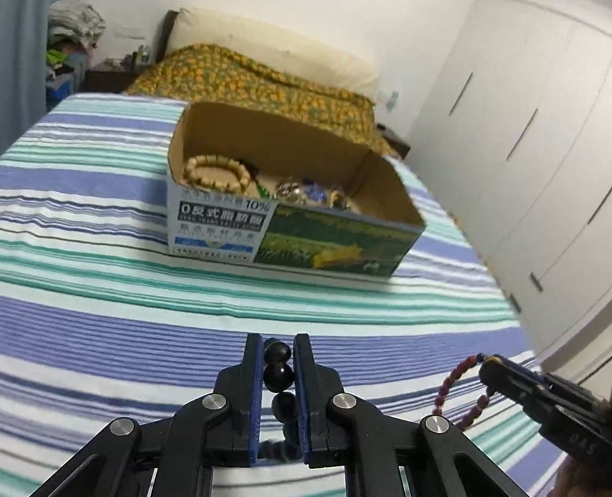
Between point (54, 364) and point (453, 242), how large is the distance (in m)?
0.63

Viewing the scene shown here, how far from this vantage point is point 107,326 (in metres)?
0.19

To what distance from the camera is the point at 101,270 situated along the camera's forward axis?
0.22 m

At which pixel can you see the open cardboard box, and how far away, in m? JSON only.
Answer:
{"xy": [298, 240], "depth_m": 0.293}

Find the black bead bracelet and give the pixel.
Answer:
(278, 374)

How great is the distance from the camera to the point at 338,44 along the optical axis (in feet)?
6.66

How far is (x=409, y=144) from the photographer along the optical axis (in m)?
2.76

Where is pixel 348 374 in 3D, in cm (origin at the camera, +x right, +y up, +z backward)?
(4.0, -11.2, -25.3)

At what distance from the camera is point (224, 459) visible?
6.0 centimetres

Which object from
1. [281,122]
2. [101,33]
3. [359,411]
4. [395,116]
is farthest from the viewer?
[395,116]

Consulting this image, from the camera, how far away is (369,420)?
2.68 inches

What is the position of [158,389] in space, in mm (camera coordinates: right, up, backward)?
(-102, -99, -176)

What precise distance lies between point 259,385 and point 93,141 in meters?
0.45

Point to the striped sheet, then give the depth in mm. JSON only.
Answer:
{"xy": [83, 294], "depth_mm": 197}

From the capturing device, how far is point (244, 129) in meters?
0.39

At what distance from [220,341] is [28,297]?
17.4 cm

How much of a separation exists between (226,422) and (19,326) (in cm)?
21.4

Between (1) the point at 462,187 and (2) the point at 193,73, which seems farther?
(1) the point at 462,187

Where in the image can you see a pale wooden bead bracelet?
[217, 172]

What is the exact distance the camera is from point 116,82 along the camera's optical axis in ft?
5.17

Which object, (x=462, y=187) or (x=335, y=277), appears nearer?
(x=335, y=277)
